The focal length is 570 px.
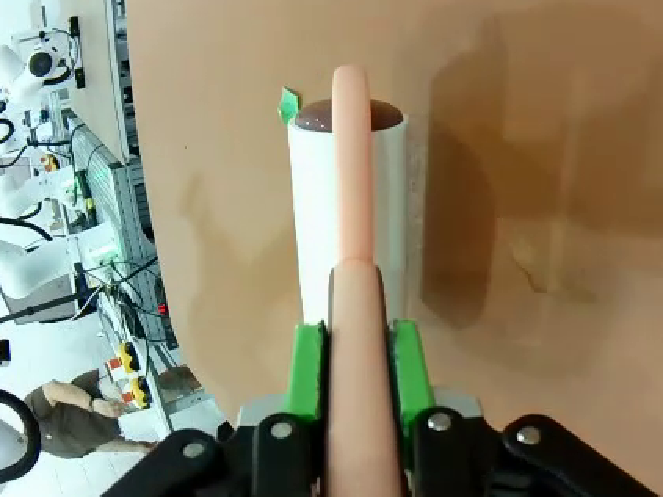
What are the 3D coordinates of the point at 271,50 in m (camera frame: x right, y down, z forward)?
(-0.037, -0.118, 0.326)

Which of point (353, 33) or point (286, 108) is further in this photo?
point (286, 108)

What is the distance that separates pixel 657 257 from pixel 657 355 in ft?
0.112

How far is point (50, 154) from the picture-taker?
278.2 cm

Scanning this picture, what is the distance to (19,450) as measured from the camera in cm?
72.0

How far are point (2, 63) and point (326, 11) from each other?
4.658 ft

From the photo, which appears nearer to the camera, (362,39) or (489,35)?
(489,35)

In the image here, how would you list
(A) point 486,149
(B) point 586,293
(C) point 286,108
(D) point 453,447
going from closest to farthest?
(D) point 453,447 < (B) point 586,293 < (A) point 486,149 < (C) point 286,108

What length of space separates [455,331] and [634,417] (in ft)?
0.309

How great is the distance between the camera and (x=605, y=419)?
19.0 cm

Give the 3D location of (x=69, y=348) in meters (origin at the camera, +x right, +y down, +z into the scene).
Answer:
(-2.144, 0.826, 4.266)

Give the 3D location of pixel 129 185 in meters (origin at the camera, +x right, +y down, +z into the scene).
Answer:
(-0.592, -0.179, 1.581)

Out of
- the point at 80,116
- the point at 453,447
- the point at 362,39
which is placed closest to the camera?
the point at 453,447

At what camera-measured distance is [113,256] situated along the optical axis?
1637mm

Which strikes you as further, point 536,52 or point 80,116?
point 80,116

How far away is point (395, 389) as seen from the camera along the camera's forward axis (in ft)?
0.445

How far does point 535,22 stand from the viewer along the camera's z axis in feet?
0.564

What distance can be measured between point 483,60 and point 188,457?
166 mm

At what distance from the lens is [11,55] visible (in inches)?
51.93

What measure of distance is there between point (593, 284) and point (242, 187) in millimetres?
288

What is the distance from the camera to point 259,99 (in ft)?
1.166

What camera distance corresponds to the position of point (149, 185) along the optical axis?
0.653m
